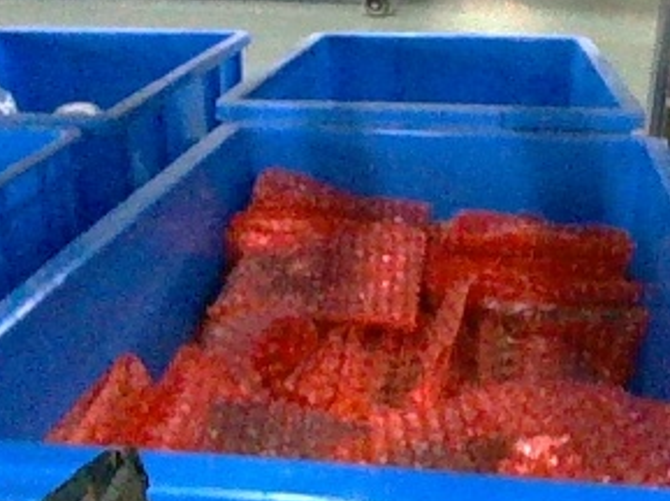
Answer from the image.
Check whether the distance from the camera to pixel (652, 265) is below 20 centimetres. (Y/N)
N.
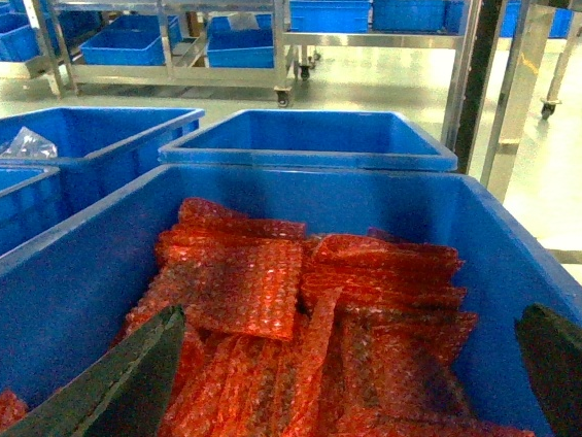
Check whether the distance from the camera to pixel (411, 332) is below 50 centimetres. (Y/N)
Y.
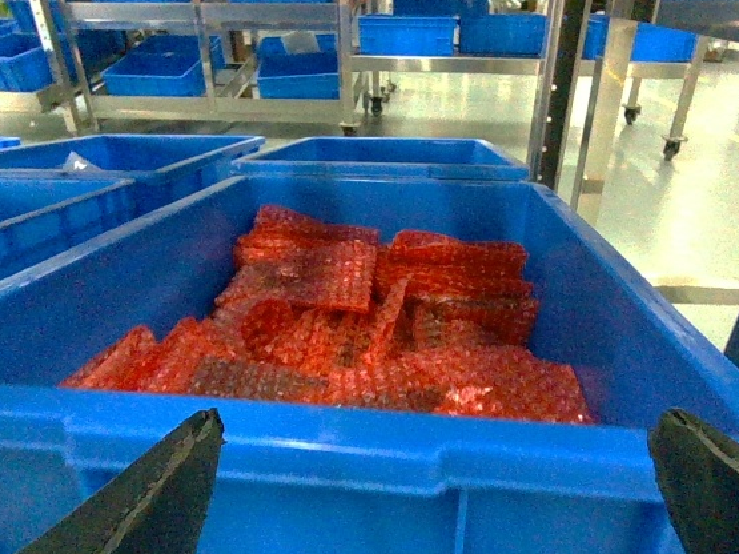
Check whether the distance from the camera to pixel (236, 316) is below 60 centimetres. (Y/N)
Y.
